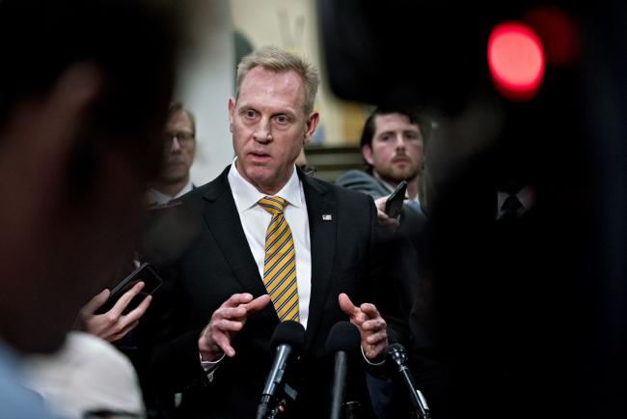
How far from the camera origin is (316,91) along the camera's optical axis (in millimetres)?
4062

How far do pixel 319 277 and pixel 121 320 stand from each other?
78cm

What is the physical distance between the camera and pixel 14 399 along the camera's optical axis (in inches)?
30.8

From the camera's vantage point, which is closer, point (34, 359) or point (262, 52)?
point (34, 359)

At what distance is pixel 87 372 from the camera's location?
0.97 metres

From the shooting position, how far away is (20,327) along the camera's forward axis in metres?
0.94

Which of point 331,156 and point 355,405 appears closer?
point 355,405

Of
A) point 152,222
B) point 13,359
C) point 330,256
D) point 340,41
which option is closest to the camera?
point 13,359

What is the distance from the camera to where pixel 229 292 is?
3.50m

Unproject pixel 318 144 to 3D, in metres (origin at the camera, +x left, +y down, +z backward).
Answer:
(-0.06, -0.68, -9.57)

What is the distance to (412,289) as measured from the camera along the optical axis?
157 inches

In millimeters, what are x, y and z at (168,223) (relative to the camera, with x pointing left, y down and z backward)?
(581, 56, -3664)

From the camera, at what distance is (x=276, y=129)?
149 inches

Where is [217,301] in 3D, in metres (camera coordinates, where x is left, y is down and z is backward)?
(0.37, 0.35, -3.50)

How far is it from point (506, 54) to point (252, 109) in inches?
87.5

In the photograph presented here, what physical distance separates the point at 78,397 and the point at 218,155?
404cm

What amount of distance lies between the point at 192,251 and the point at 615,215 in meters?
2.25

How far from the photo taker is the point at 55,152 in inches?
37.8

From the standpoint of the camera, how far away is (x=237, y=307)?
10.6 feet

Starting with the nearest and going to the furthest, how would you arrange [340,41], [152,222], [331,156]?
[340,41], [152,222], [331,156]

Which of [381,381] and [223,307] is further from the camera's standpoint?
[381,381]

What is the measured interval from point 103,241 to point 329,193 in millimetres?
2844

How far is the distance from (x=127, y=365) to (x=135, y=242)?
28 cm
